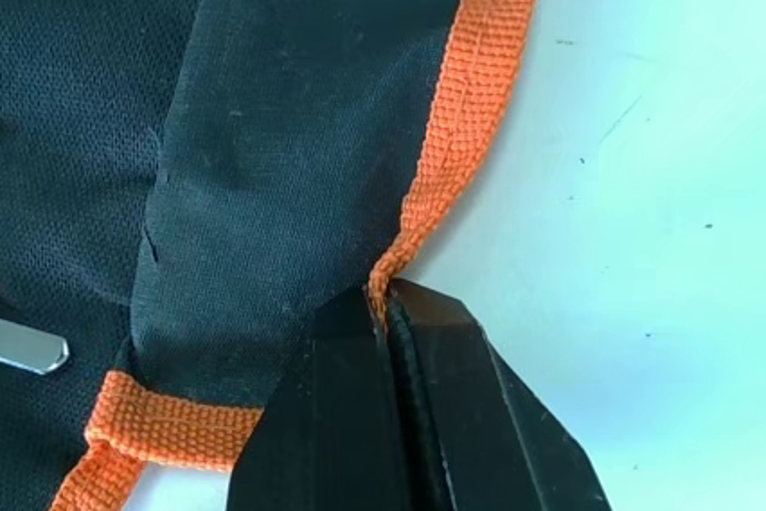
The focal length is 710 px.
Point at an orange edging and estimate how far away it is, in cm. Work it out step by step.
Position in the image: (488, 31)
Edges: (445, 56), (516, 76)
Apparent size = √((516 − 445)² + (76 − 56)²) = 74 px
True size ≈ 1.0 cm
Distance from the camera = focal length × true size / apparent size = 710 × 1.0 / 74 = 9.6 cm
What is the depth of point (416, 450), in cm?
6.7
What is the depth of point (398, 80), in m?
0.102
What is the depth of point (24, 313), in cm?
12.0
